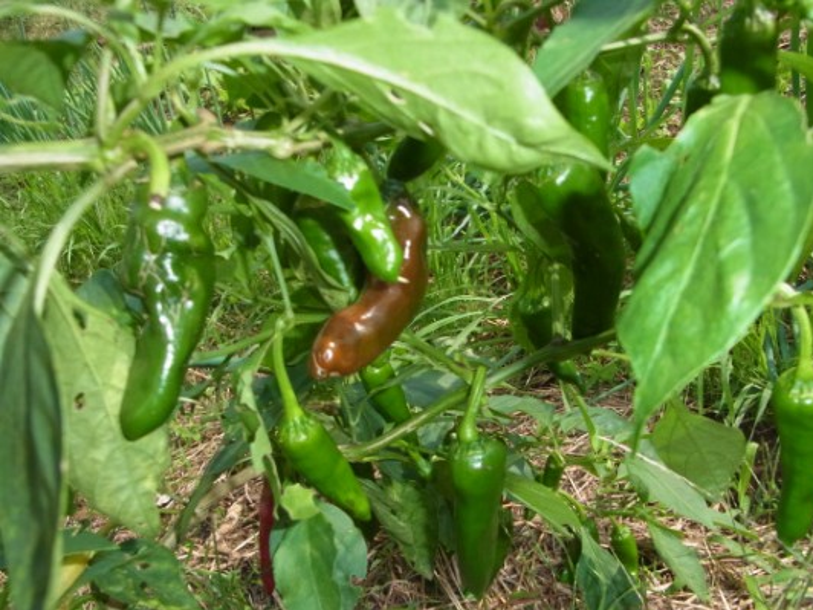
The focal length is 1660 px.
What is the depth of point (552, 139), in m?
0.465
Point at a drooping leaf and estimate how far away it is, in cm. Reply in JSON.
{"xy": [443, 87], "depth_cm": 46.7}
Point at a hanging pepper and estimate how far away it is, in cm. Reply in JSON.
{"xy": [164, 297], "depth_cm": 56.9}
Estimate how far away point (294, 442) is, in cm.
66.7
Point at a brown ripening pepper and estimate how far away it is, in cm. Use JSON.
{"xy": [376, 305], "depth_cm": 63.9}
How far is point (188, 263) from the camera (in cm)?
56.9
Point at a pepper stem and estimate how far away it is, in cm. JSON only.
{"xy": [283, 376], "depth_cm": 65.1}
